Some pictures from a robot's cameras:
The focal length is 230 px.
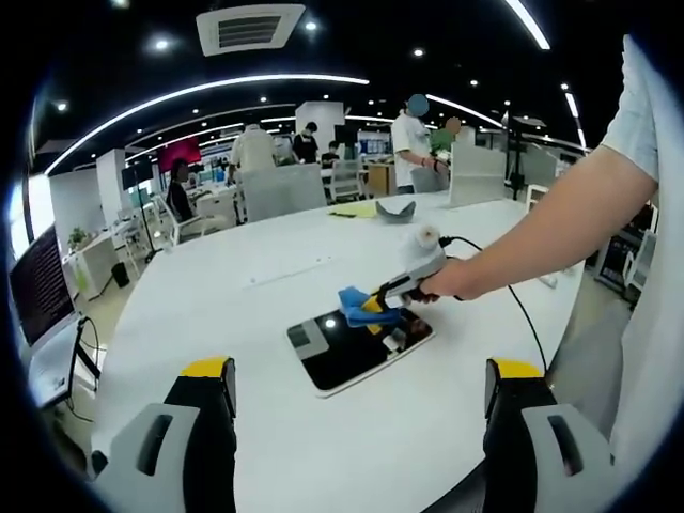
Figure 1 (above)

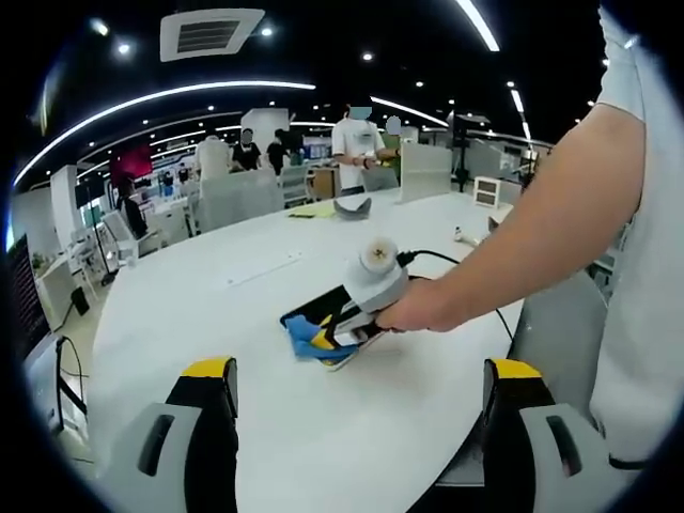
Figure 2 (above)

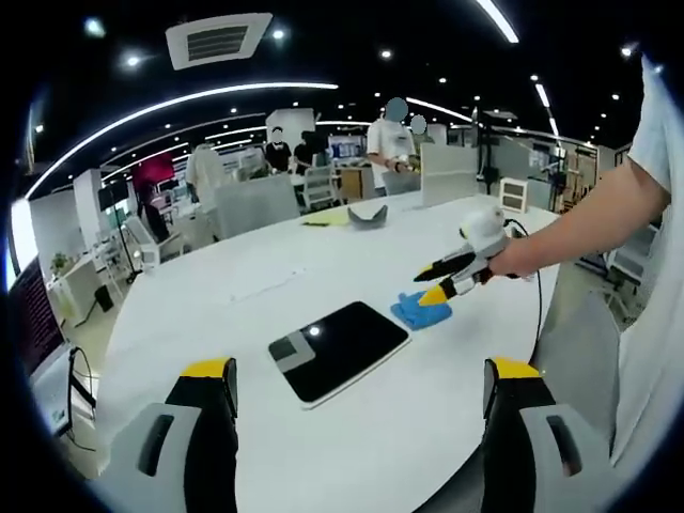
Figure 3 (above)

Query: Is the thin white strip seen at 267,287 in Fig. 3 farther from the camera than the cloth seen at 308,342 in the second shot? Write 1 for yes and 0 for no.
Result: 1
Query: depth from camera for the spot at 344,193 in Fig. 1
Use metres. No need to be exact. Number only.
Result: 3.2
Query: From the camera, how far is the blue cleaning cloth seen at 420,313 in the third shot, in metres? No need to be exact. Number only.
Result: 0.5
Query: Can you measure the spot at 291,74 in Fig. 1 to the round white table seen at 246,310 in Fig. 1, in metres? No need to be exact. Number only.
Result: 4.4
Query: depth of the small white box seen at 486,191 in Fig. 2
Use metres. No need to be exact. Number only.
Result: 1.3
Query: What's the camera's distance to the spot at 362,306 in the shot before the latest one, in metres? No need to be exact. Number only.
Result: 0.3
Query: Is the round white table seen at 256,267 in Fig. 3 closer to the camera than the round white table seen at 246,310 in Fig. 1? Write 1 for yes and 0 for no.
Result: 0
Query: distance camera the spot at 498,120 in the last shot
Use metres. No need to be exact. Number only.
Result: 4.5
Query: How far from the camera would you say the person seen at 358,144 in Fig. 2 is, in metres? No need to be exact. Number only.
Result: 1.6
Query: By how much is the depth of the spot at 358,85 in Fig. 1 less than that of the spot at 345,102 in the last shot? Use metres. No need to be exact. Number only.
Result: 0.8
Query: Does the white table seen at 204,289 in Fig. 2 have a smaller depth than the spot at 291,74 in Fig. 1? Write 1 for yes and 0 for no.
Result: 1
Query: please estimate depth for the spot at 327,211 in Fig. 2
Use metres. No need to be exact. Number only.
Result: 1.1
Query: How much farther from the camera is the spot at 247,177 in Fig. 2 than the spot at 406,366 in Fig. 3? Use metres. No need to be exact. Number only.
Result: 0.8
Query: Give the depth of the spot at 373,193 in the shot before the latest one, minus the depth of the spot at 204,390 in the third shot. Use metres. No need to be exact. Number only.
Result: 1.5
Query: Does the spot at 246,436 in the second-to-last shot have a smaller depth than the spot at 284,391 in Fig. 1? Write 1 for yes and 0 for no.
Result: 1
